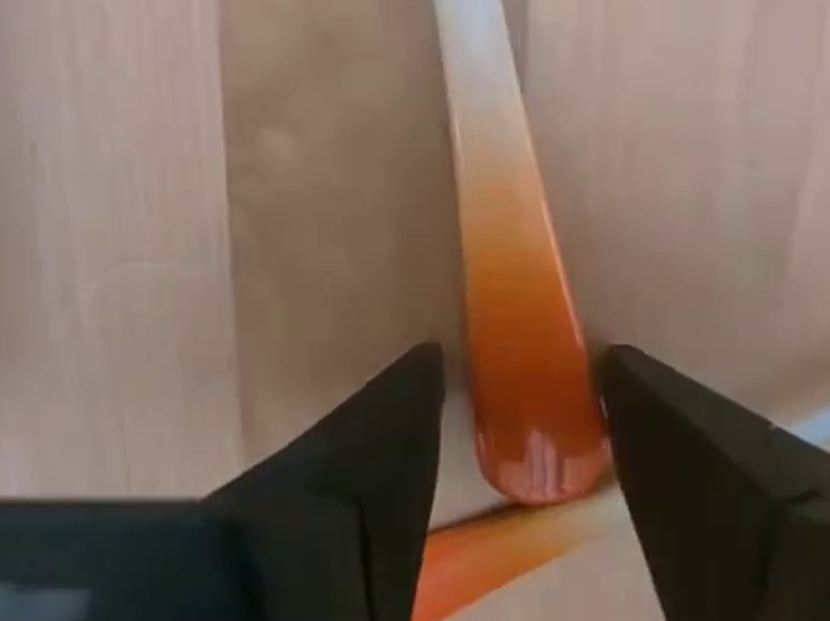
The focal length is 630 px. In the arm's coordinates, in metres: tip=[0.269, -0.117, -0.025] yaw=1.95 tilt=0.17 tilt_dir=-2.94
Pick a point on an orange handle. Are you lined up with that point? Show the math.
Orange handle: at (505, 287)
Going straight down, the gripper lands at: (515, 389)
Error right in the picture ≈ -0.003 m
Error up in the picture ≈ 0.022 m
Picture right, in the arm's axes = (cos(yaw), sin(yaw)) = (cos(1.95), sin(1.95)) = (-0.370, 0.929)
Picture up, in the arm's axes = (-sin(yaw), cos(yaw)) = (-0.929, -0.370)
Move = error right × picture right + error up × picture up = -0.003 × (-0.370, 0.929) + 0.022 × (-0.929, -0.370) = (-0.019, -0.011) m
Goal = tip + move = (0.269, -0.117) + (-0.019, -0.011) = (0.250, -0.128) m
Distance to move = √((-0.019)² + (-0.011)²) = 0.022 m
Lined up (within 0.02 m)? 0.022 ≥ 0.02, so no
